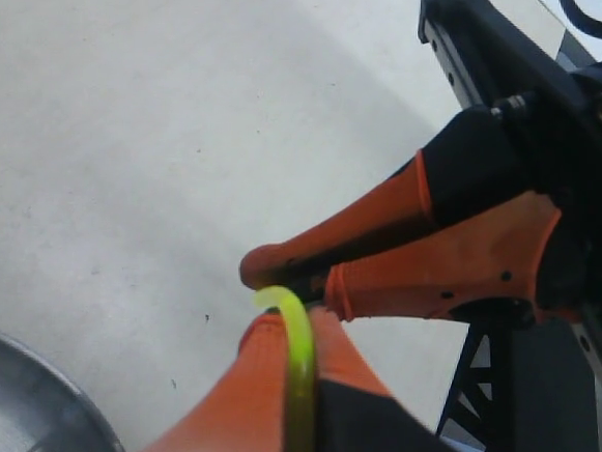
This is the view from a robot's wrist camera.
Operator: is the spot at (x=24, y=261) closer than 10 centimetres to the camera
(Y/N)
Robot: N
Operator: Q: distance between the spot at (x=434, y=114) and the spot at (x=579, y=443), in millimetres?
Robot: 285
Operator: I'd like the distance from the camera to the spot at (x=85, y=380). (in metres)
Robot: 0.241
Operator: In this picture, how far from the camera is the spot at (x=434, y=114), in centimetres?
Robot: 43.3
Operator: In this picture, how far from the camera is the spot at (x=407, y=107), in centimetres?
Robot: 42.0
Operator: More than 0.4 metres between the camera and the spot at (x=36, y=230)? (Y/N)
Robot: N
